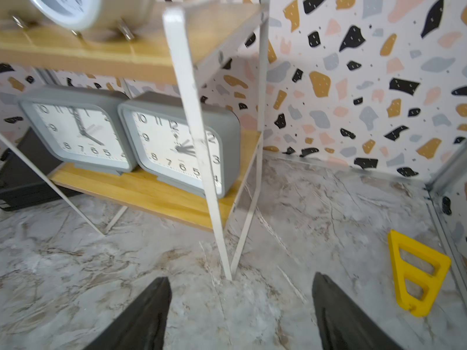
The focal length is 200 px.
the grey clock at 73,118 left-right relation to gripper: Left
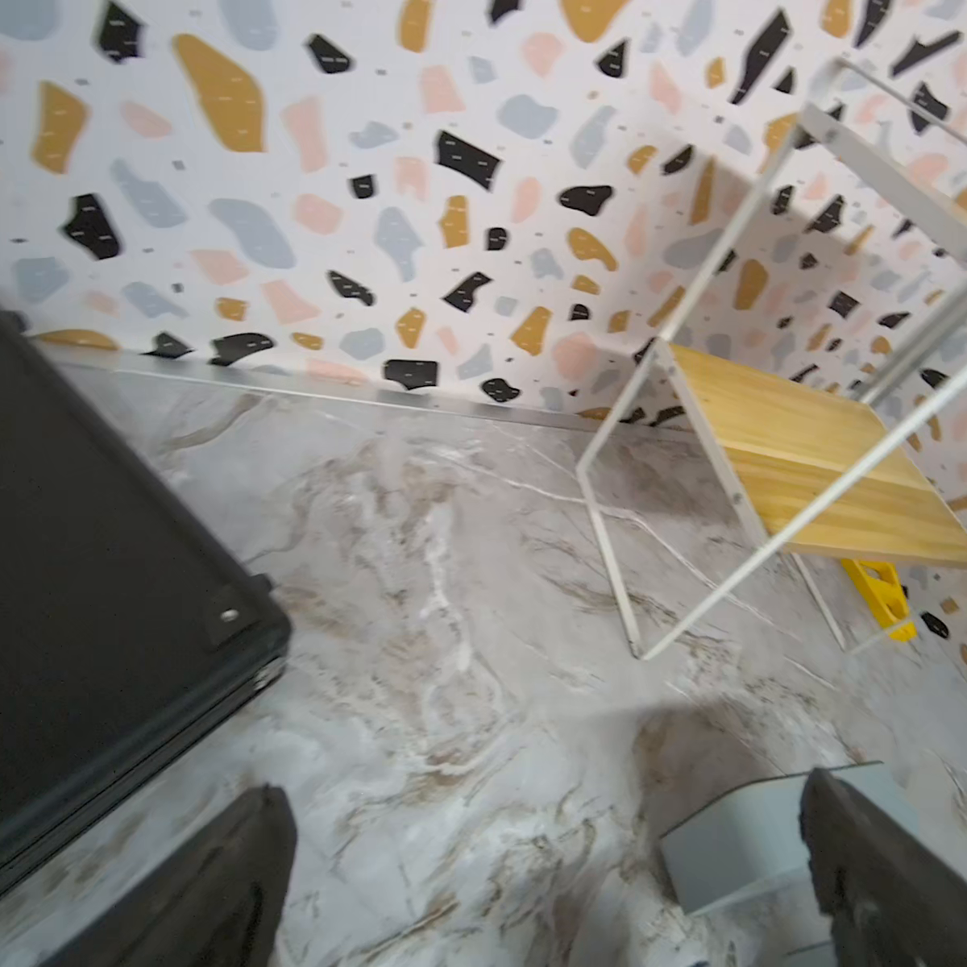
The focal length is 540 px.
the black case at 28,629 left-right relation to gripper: Left
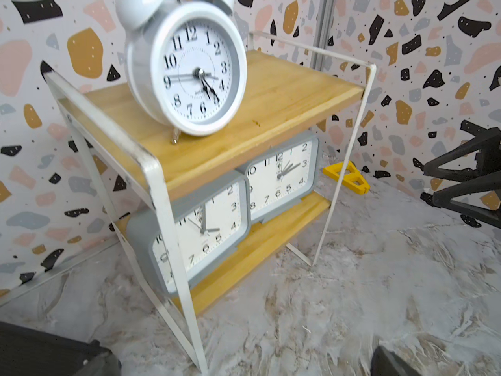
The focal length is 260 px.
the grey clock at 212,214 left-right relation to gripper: Left
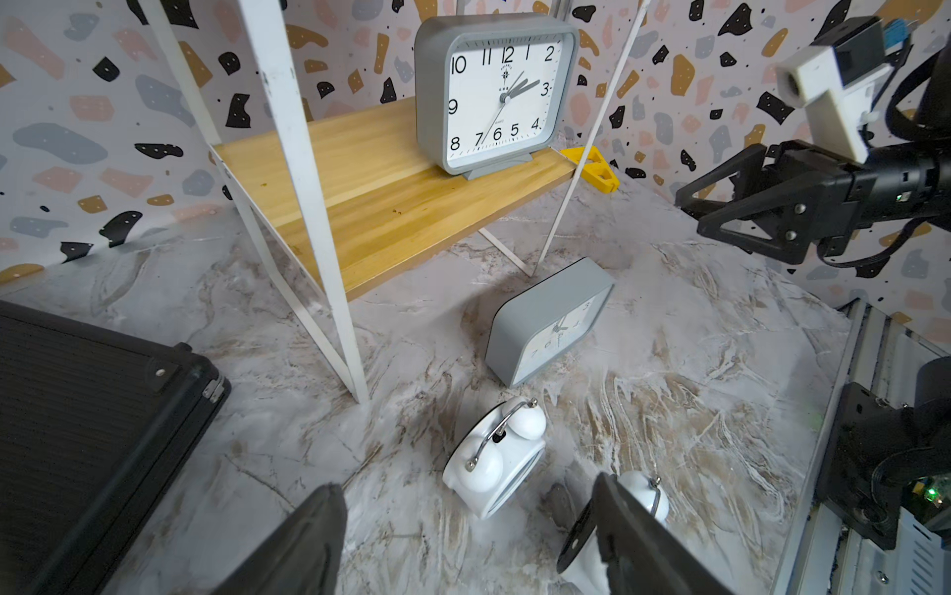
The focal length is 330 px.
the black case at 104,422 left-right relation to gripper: Left
